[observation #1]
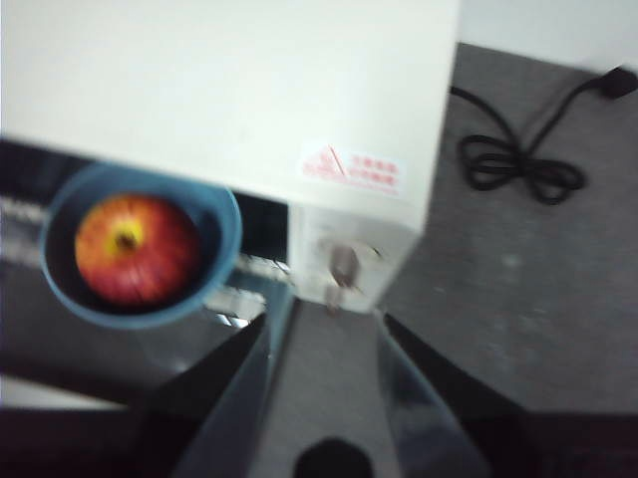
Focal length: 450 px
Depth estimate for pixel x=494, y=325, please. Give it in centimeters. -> 40.7 centimeters
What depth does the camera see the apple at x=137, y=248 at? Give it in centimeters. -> 26.9 centimeters
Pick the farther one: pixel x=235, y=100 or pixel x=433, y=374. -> pixel x=235, y=100
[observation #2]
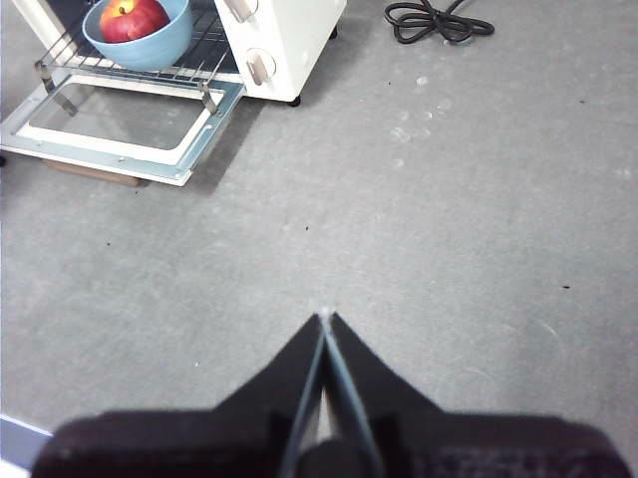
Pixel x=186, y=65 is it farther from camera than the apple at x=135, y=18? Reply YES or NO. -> YES
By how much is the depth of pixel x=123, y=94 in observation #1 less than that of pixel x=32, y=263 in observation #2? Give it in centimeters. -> 26.2 centimeters
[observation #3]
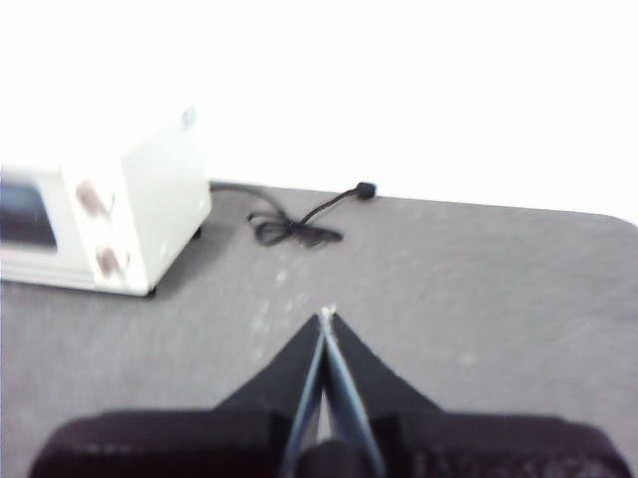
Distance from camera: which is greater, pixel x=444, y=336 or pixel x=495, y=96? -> pixel x=495, y=96
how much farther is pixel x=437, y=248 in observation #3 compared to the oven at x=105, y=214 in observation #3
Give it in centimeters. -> 20.9 centimeters
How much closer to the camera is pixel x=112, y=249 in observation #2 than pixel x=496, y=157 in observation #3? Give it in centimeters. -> 26.4 centimeters
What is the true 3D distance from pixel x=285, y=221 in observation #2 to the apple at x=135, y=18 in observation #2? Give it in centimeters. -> 26.5 centimeters
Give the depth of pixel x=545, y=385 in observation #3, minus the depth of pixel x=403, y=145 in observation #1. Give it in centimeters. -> 22.7 centimeters
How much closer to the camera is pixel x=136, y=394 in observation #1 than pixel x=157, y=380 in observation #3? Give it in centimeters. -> 8.0 centimeters
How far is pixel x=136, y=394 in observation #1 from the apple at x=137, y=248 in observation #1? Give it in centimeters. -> 15.4 centimeters
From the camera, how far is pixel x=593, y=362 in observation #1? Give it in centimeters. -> 40.1 centimeters
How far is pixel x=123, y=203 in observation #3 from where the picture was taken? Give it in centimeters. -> 44.7 centimeters
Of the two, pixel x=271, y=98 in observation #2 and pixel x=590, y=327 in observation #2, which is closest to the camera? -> pixel x=590, y=327 in observation #2
